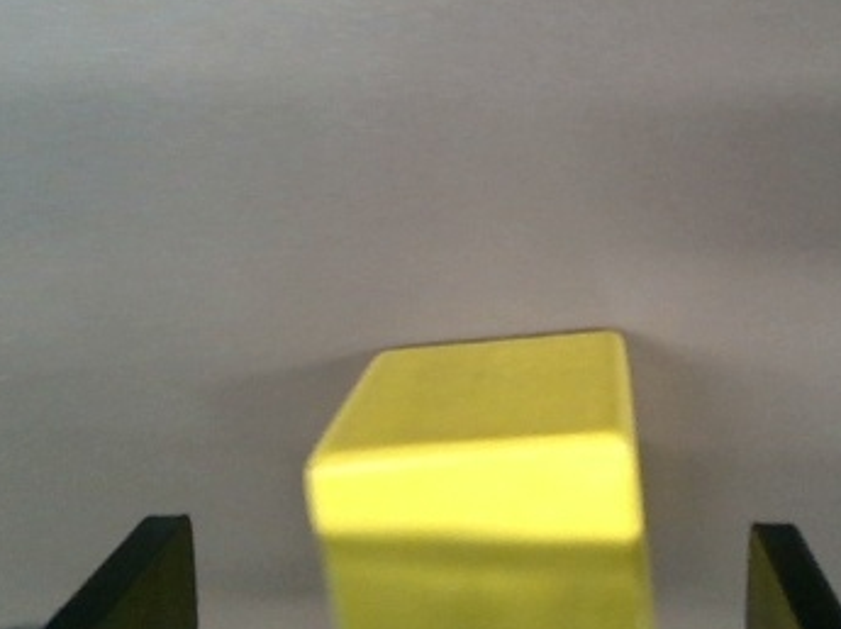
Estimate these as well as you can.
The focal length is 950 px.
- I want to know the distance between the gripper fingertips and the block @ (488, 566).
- 0.02 m
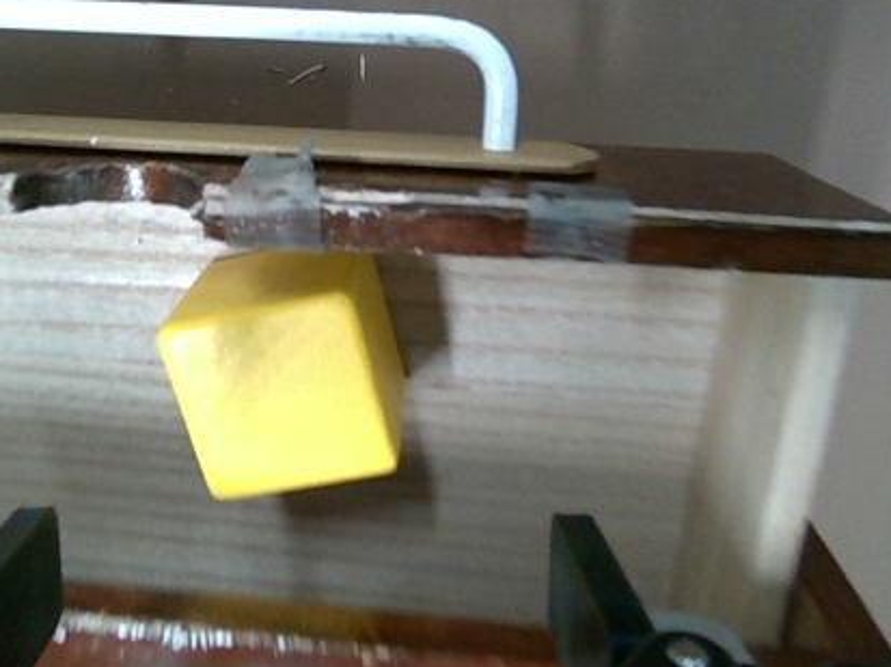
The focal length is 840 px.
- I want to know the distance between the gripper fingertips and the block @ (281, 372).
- 0.05 m
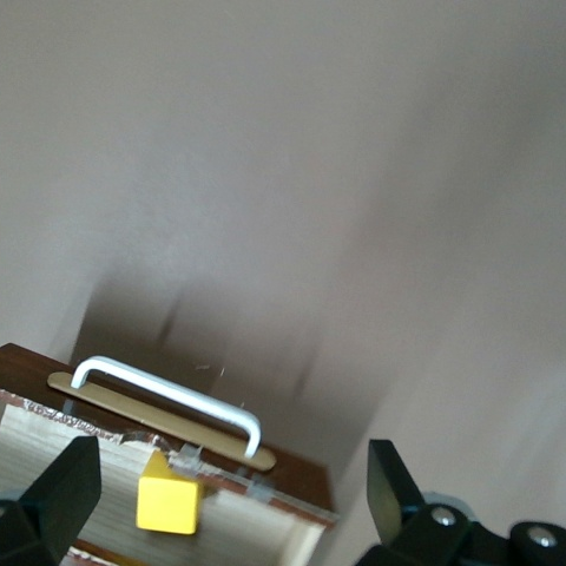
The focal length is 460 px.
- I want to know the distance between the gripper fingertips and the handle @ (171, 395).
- 0.24 m
